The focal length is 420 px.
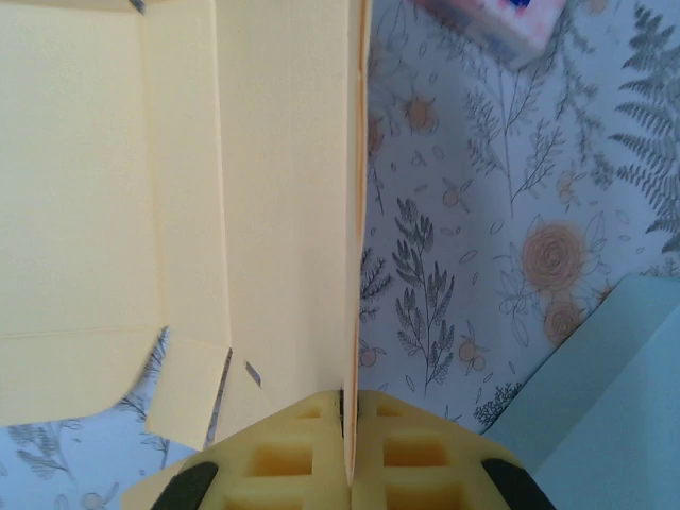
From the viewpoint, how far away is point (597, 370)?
0.227 metres

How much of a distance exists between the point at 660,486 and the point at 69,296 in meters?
0.325

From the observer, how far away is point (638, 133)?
0.847 ft

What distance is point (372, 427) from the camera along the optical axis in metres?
0.073

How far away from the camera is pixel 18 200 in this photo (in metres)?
0.180

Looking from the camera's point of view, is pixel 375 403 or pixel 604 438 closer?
pixel 375 403

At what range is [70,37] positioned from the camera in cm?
17.9

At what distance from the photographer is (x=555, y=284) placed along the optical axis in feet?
0.829

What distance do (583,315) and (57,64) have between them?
12.30 inches

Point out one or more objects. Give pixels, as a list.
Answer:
- paper box (255,181)

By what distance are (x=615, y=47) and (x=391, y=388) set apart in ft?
0.802

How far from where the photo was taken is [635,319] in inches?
9.25

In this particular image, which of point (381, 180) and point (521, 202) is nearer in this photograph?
point (381, 180)

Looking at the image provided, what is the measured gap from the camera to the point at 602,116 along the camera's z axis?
0.251 meters

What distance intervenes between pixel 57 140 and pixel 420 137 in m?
0.174

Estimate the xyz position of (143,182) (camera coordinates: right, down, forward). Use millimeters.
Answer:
(-93, -34, 192)

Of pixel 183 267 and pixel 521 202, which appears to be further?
pixel 521 202

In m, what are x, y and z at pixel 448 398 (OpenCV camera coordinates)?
(0.062, 0.084, 0.241)
